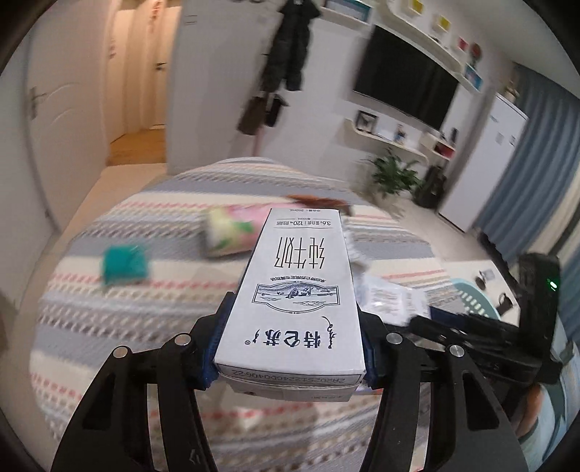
- What depth would a depth sensor at the camera report for the spot at (327,60)? No need to be exact.
- 121 cm.
- Based on this photo, what's the distance between the spot at (237,66) and the spot at (213,403)? No need to be exact.
- 168 cm.
- The spot at (213,403) is how far from the camera? No need to be exact.
- 13 cm.
